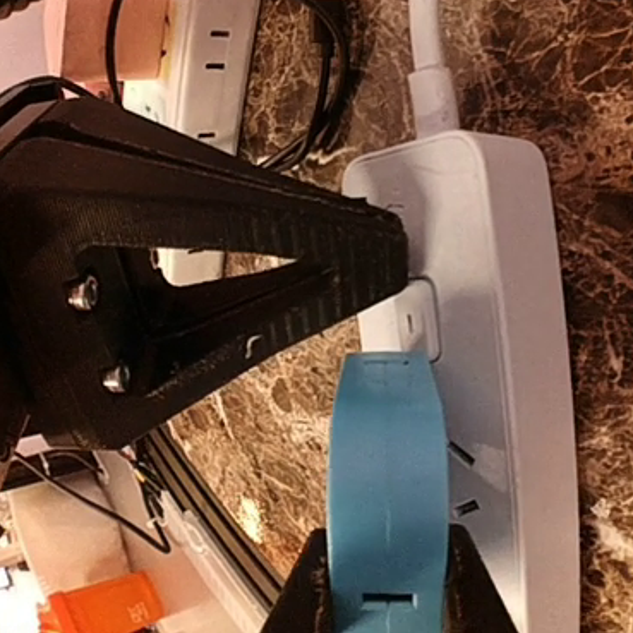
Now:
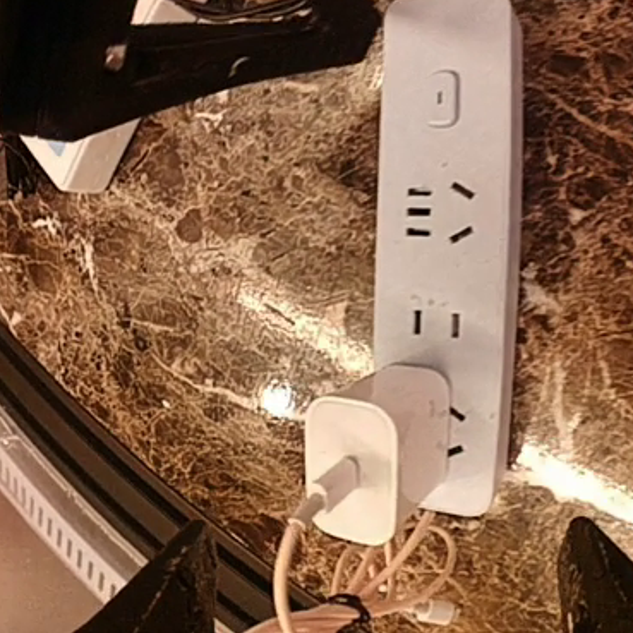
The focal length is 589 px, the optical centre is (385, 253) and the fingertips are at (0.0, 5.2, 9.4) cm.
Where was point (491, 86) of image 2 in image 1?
[473, 305]
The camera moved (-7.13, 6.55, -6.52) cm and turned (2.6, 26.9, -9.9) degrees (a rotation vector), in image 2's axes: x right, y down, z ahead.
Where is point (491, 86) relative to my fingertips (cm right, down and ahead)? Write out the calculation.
Same point in image 1: (473, 305)
Lens distortion: small
With the camera's turn undone = (473, 305) rotated by (-2.6, -26.9, 9.9) degrees = (176, 326)
Disparity in x = 176 - 491 = -315 px
Pixels from centre = 176 - 385 = -209 px
Depth = (focal length · move right - pixels from centre · move ahead) / disparity = (589 · (-7.13) - (-209) · (-6.52)) / (-315) = (-4199.57 - 1362.68) / (-315) = -5562.25 / (-315) = 17.7 cm
Right of the camera ≈ 3.3 cm
Down from the camera ≈ -5.2 cm
Offset = (right, down, depth) - fingertips = (3.3, -5.2, 17.7) - (0.0, 5.2, 9.4) = (3.3, -10.4, 8.3) cm
Between the fingers? no
